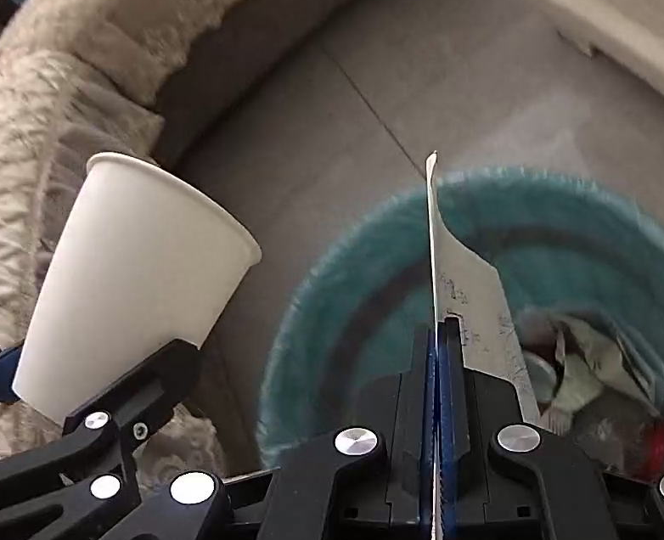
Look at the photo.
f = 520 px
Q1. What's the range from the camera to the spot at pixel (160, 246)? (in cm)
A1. 16 cm

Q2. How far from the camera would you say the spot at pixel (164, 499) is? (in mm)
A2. 73 mm

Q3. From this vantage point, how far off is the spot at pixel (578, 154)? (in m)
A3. 0.53 m

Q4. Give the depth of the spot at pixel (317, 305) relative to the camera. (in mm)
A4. 314 mm

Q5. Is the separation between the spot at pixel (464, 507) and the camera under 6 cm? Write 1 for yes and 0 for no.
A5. 0

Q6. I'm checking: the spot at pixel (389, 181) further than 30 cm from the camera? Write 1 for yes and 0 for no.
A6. 1

